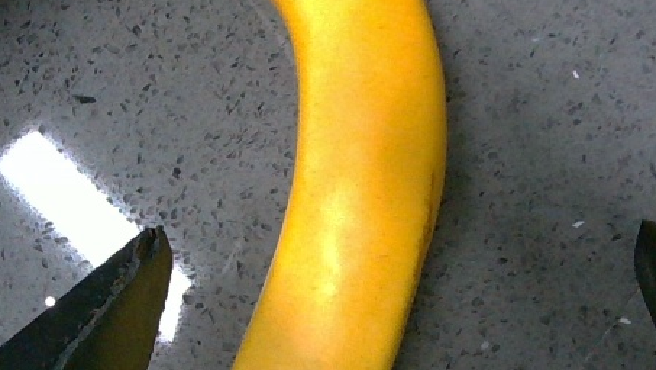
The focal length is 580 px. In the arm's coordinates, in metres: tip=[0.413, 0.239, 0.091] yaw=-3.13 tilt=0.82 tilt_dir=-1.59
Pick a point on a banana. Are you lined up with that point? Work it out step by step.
Banana: pixel (355, 118)
Spot straight below the gripper: (371, 248)
Offset right in the image ≈ -0.004 m
Offset up in the image ≈ 0.029 m
Image right, in the arm's axes = (cos(yaw), sin(yaw)) = (cos(-3.13), sin(-3.13)) = (-1.000, -0.012)
Image up, in the arm's axes = (-sin(yaw), cos(yaw)) = (0.012, -1.000)
Move = offset right · image right + offset up · image up = -0.004 · (-1.000, -0.012) + 0.029 · (0.012, -1.000) = (0.004, -0.029) m
New position = tip + move = (0.413, 0.239) + (0.004, -0.029) = (0.417, 0.210) m
Length of the move = √(0.004² + (-0.029)²) = 0.029 m
Lined up (within 0.02 m)? 0.029 ≥ 0.02, so no
